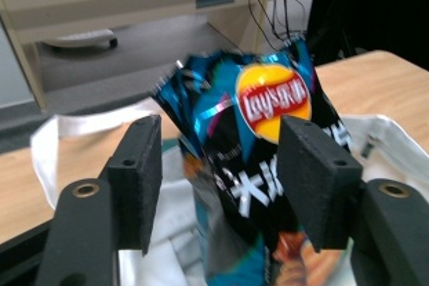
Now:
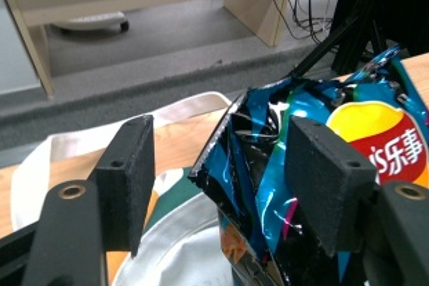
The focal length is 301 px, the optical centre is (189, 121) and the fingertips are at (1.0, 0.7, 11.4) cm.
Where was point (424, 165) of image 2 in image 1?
[306, 104]
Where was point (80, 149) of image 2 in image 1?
[85, 129]
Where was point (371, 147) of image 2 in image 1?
[266, 87]
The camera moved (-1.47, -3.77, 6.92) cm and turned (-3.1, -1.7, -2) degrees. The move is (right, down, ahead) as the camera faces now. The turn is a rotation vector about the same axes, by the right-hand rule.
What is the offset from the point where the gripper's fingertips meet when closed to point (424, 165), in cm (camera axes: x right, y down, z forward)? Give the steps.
Match in image 1: (306, 104)
Lens distortion: small
Without the rotation = (306, 104) rotated by (3.1, 1.7, 2) degrees = (318, 92)
Shift in x = 318 - 424 = -106 px
Pixels from centre = 318 - 189 = 129 px
Depth = (focal length × move right - pixels from centre × move ahead) / shift = (301 × (-1.47) - 129 × 6.92) / (-106) = (-442.47 - 892.68) / (-106) = -1335.15 / (-106) = 12.6 cm
Right of the camera ≈ 10.0 cm
Down from the camera ≈ 1.8 cm
Offset = (right, down, depth) - fingertips = (10.0, 1.8, 12.6) - (1.0, 0.7, 11.4) = (9.0, 1.1, 1.2) cm
Is that point where the fingertips would close? no
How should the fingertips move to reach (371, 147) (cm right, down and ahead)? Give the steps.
Match in image 1: (266, 87)
Lens distortion: small
Without the rotation = (266, 87) rotated by (3.1, 1.7, 2) degrees = (278, 73)
Shift in x = 278 - 371 = -93 px
Pixels from centre = 278 - 189 = 89 px
Depth = (focal length × move right - pixels from centre × move ahead) / shift = (301 × (-1.47) - 89 × 6.92) / (-93) = (-442.47 - 615.88) / (-93) = -1058.35 / (-93) = 11.4 cm
Right of the camera = (x - centre x) × depth / focal length = (371 - 189) × 11.4 / 301 = 6.9 cm
Down from the camera = (y - centre y) × depth / focal length = (147 - 121) × 11.4 / 301 = 1.0 cm
Offset = (right, down, depth) - fingertips = (6.9, 1.0, 11.4) - (1.0, 0.7, 11.4) = (5.9, 0.3, 0.0) cm
Is that point where the fingertips would close? no
